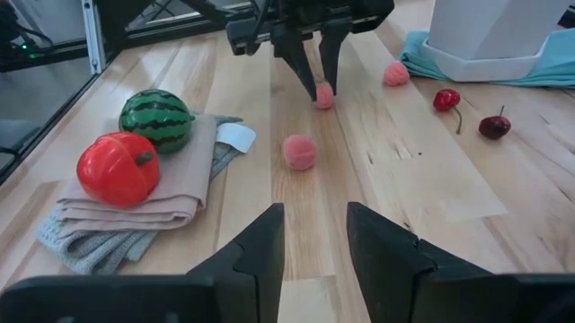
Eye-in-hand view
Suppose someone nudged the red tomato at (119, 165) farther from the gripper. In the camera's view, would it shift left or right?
left
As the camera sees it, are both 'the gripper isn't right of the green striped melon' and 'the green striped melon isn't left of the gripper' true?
no
